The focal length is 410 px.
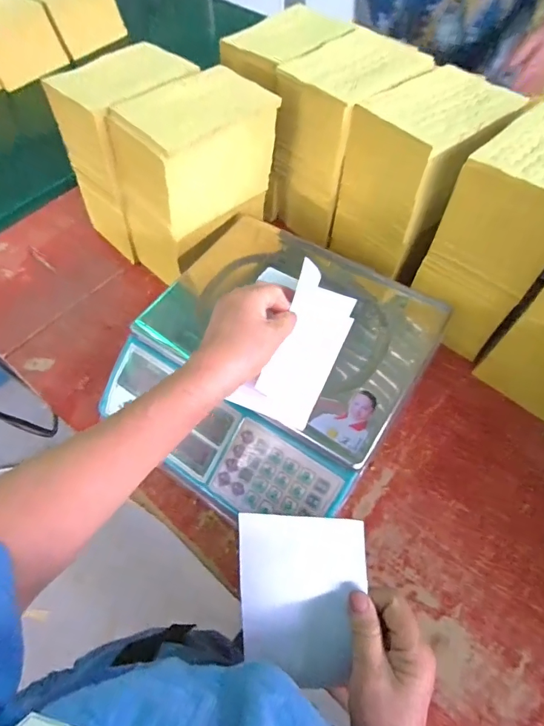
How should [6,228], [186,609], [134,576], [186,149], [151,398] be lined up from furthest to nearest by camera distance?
[134,576], [186,609], [6,228], [186,149], [151,398]

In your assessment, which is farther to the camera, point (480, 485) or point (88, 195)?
point (88, 195)

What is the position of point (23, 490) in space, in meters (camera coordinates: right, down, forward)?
(-0.174, 0.089, 0.289)

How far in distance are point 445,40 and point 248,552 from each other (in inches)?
40.70

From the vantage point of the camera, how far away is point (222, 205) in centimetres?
54.0

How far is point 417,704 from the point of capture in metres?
0.300

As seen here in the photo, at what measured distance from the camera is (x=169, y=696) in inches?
8.37

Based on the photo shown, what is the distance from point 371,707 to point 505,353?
37.5cm

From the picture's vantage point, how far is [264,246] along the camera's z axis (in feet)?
1.784

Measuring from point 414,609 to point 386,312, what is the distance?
1.006ft

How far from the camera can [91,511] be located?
30.6cm

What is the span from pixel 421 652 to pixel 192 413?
0.252 meters

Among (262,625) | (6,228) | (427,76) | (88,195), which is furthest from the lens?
(6,228)

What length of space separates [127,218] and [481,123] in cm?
45.1

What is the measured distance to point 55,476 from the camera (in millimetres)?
297

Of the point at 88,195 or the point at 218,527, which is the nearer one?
the point at 218,527

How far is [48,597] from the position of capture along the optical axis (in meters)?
1.308

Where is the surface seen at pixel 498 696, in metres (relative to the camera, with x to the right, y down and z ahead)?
(0.205, 0.301, 0.374)

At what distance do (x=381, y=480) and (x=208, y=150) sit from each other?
16.65 inches

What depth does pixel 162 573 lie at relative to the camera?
4.684 feet

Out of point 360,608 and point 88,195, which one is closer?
point 360,608

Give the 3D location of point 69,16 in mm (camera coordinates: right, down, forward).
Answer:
(-450, -771, 919)

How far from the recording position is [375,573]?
428 mm
